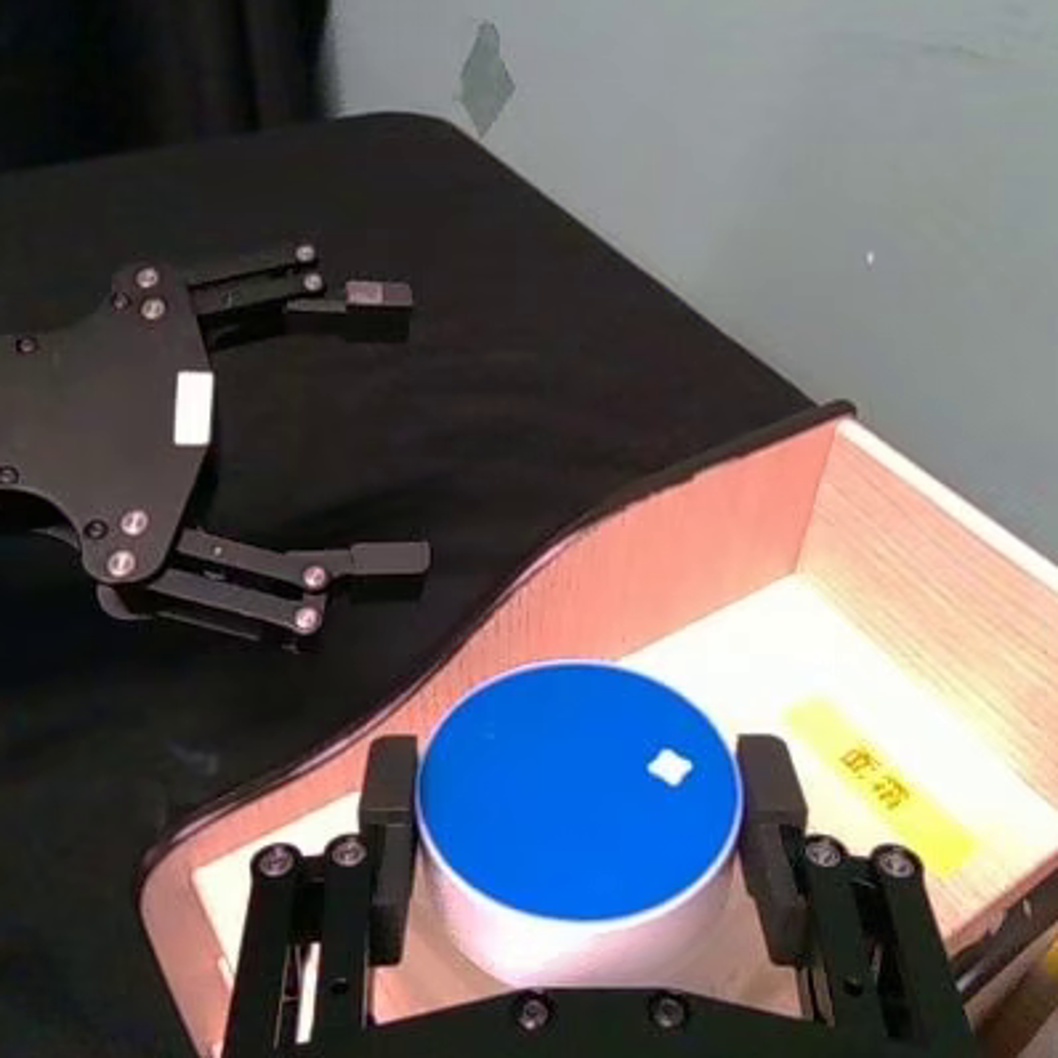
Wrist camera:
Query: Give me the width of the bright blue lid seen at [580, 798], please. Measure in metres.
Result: 0.046 metres
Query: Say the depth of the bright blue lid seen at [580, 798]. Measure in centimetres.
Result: 14.8 centimetres
